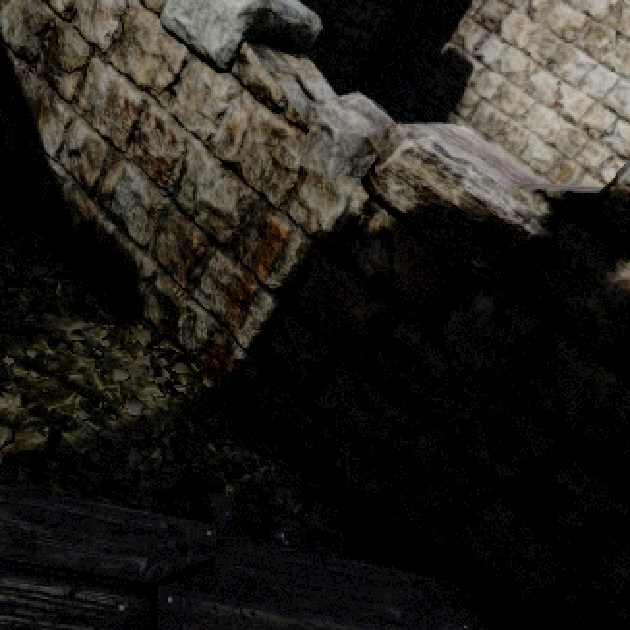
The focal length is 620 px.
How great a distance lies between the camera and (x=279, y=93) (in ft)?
12.3

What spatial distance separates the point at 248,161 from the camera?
3.96 m

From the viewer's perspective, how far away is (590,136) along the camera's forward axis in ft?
37.5

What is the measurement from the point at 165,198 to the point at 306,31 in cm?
147

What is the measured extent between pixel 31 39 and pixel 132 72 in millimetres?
1134

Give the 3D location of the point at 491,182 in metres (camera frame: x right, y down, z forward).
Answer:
(0.87, -0.67, 3.29)

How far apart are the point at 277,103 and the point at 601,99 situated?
30.5 ft

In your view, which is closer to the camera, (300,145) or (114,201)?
(300,145)

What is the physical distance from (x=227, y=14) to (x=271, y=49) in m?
0.38

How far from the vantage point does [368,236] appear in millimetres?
3677

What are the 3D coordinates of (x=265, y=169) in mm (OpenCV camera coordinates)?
(-333, -916, 3906)

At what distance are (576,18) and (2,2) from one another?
31.8 feet

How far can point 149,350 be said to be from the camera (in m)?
4.48

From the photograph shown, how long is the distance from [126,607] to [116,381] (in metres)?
1.74

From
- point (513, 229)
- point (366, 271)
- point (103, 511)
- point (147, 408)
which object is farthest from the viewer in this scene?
point (147, 408)

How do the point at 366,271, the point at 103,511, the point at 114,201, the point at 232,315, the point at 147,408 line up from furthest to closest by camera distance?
the point at 114,201, the point at 232,315, the point at 147,408, the point at 366,271, the point at 103,511

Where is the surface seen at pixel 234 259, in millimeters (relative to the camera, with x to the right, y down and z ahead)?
(-566, -373, 4167)

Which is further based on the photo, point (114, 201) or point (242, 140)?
point (114, 201)

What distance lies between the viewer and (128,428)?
3760mm

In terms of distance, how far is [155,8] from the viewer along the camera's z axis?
408 cm

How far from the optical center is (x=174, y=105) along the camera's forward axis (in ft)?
13.6

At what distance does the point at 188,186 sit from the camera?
422 cm
